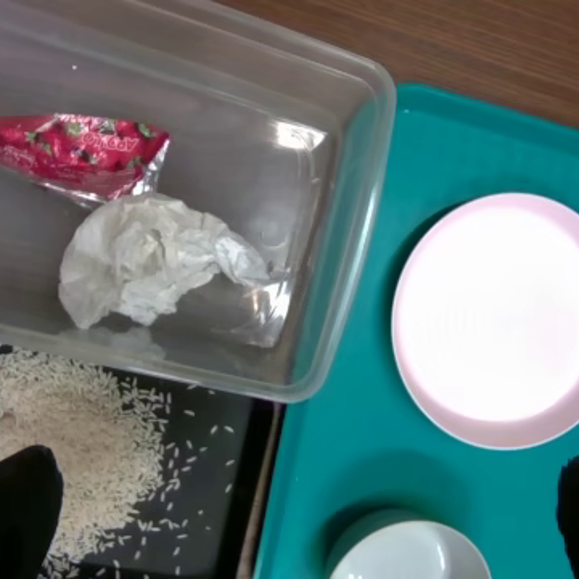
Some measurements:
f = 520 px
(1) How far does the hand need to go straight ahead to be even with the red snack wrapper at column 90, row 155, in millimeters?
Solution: I'd say 259 millimeters.
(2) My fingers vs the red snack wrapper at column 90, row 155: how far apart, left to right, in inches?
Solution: For the red snack wrapper at column 90, row 155: 5.5 inches left.
